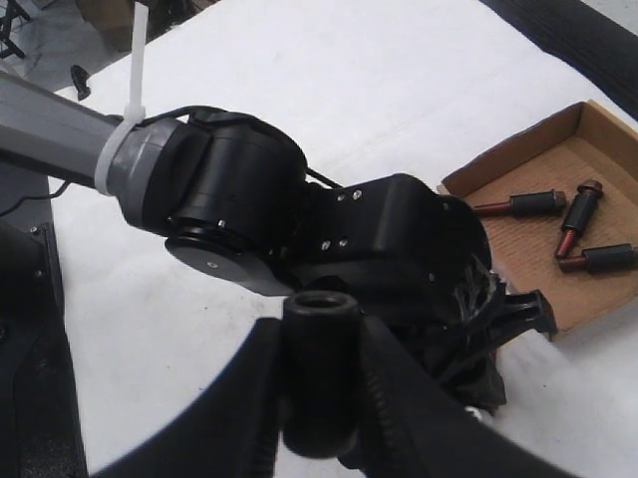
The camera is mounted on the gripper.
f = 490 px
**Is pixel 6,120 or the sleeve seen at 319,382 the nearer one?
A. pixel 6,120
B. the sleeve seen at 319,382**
B.

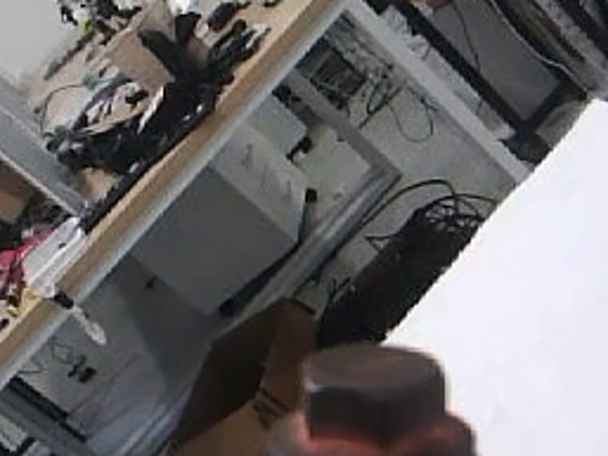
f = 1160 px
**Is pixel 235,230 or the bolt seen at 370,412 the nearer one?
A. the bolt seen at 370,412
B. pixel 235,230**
A.

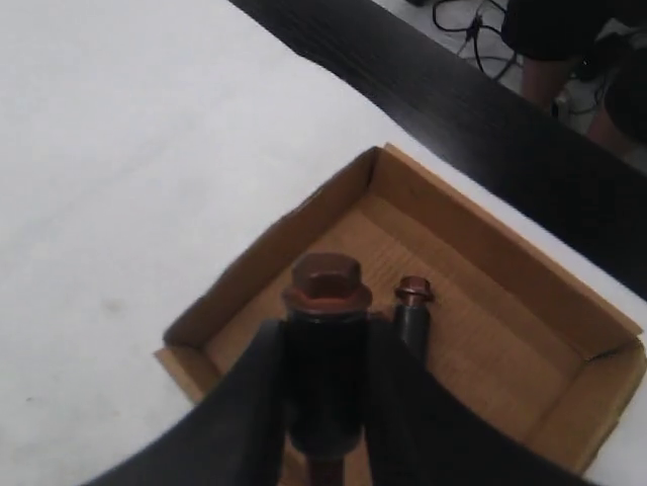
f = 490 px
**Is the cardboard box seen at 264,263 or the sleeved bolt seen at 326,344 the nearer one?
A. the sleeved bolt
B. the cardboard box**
A.

